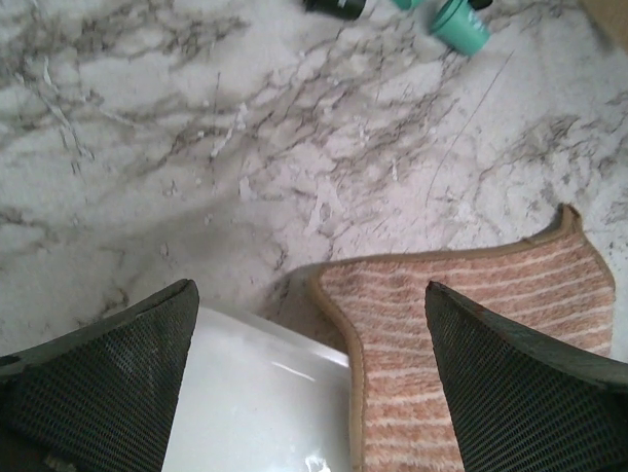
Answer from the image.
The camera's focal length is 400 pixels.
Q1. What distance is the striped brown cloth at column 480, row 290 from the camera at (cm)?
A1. About 29.7 centimetres from the camera.

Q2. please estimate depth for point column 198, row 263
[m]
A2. It's roughly 0.259 metres from the lens.

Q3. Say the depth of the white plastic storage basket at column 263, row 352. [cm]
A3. About 25.0 centimetres.

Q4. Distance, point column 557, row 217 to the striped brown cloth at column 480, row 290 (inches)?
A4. 4.3 inches or so.

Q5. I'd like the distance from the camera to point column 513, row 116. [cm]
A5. Approximately 35.2 centimetres.

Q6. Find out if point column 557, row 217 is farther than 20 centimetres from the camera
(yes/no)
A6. yes

